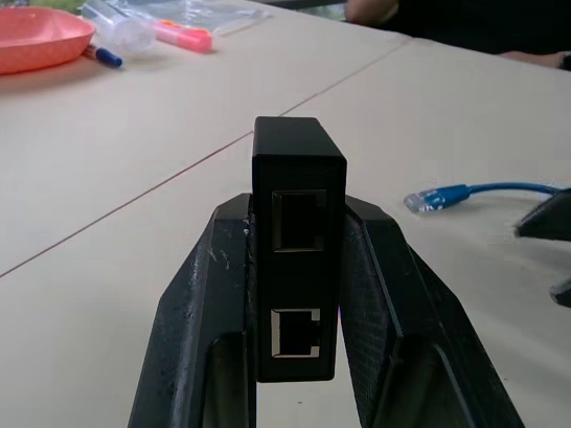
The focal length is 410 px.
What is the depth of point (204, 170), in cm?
27.7
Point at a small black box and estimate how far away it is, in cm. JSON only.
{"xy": [297, 260], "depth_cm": 8.6}
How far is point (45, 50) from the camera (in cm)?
41.4
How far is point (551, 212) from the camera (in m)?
0.19
